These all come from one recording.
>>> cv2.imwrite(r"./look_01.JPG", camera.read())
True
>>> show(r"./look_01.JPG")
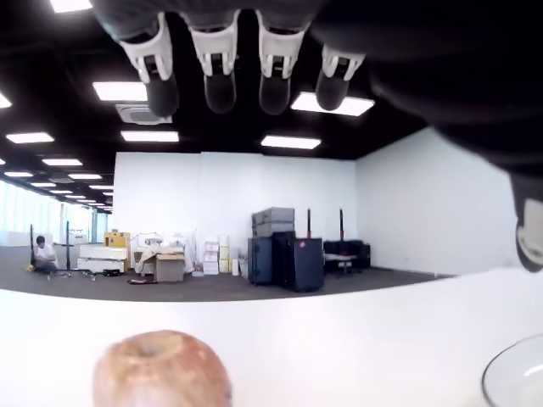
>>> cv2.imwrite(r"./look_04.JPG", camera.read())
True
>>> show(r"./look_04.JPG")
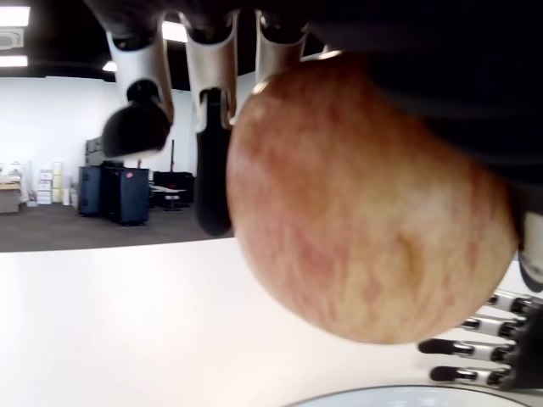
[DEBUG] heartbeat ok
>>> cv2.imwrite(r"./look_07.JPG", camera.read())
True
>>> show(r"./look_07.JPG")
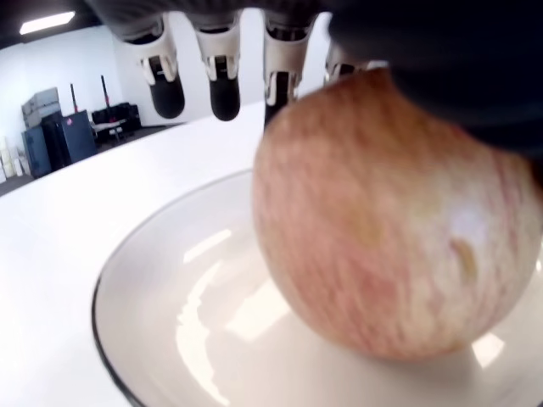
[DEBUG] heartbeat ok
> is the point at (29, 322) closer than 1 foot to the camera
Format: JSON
{"result": true}
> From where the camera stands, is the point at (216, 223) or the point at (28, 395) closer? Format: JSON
{"result": "point at (28, 395)"}
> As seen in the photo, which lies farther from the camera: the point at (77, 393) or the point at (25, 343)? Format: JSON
{"result": "point at (25, 343)"}
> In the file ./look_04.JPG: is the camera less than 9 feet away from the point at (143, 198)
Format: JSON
{"result": false}
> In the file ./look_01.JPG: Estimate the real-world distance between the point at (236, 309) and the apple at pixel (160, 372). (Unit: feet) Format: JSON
{"result_ft": 1.5}
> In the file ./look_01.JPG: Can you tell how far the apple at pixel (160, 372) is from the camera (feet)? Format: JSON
{"result_ft": 0.4}
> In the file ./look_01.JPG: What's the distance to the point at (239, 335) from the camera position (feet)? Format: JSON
{"result_ft": 1.4}
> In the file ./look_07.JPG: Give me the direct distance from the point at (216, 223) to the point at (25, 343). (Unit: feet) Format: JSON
{"result_ft": 0.4}
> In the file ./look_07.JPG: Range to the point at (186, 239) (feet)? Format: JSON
{"result_ft": 0.5}
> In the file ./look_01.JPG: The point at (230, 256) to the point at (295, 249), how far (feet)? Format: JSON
{"result_ft": 5.3}
